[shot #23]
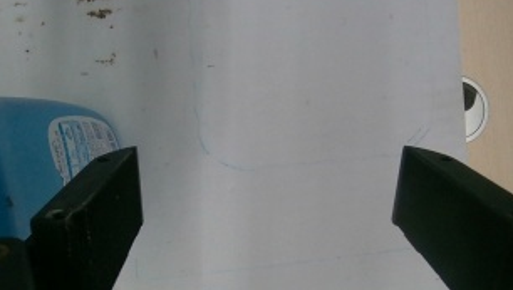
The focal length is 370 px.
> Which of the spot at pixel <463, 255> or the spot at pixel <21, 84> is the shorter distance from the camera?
the spot at pixel <463, 255>
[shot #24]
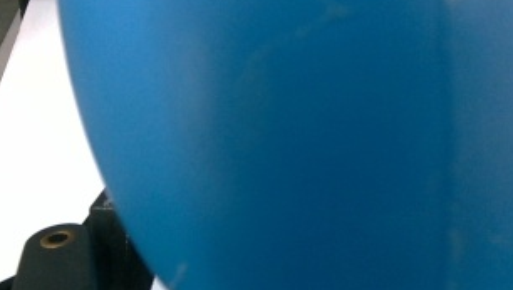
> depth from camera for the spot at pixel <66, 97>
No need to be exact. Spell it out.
twenty-four centimetres
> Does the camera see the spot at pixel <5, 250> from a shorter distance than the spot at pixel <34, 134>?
yes
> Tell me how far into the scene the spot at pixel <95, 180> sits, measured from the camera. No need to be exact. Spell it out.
twenty centimetres
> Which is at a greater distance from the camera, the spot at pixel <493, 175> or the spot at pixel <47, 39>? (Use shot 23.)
the spot at pixel <493, 175>
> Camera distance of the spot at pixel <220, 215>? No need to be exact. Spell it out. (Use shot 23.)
twenty-six centimetres
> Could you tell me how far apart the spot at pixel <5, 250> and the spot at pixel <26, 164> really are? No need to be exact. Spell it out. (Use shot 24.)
five centimetres
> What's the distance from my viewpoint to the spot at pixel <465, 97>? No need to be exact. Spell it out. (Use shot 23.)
thirty-one centimetres
